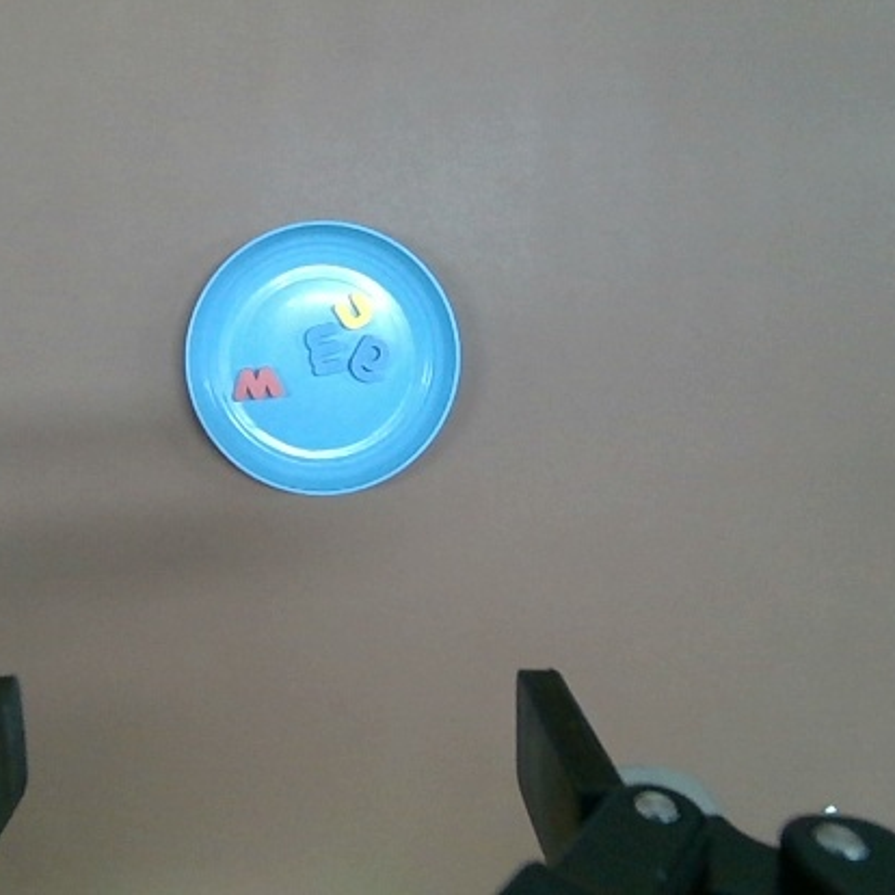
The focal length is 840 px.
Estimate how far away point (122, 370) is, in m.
0.617
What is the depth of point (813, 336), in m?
0.641
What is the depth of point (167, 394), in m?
0.620
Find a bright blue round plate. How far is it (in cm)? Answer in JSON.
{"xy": [325, 344], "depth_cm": 61.7}
